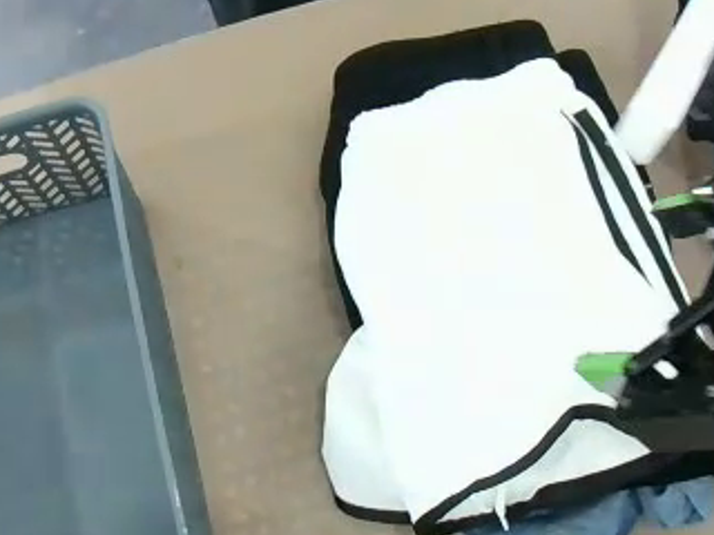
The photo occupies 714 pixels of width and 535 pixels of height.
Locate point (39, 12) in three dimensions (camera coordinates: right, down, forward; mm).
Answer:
(-712, -593, 1680)

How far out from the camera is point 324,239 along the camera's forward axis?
0.58 m

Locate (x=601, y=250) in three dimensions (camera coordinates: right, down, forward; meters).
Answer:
(0.147, -0.011, 0.471)

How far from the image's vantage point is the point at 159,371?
1.458 ft

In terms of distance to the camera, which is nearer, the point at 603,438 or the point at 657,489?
the point at 603,438

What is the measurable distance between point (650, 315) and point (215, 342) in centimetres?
29.1

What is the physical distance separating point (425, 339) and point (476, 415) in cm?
5.2

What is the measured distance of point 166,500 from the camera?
515 millimetres

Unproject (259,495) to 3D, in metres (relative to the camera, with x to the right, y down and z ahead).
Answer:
(-0.064, 0.152, 0.521)

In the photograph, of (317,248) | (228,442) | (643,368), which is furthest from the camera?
(317,248)

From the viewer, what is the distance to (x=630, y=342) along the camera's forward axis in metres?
0.44

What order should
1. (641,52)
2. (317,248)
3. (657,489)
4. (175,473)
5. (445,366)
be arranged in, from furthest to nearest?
1. (641,52)
2. (317,248)
3. (657,489)
4. (445,366)
5. (175,473)

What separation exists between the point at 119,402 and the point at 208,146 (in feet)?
0.67

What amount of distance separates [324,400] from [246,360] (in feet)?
0.20

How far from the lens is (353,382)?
47.8cm

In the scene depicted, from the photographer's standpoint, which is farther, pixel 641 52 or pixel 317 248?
pixel 641 52

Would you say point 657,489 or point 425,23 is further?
point 425,23

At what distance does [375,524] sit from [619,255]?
0.766 feet

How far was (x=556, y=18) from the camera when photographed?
0.64 m

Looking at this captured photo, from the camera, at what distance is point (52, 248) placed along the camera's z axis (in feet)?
1.87

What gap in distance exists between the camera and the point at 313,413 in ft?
1.77

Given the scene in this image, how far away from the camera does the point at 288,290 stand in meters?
0.56

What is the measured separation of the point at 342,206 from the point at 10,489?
30.5 centimetres
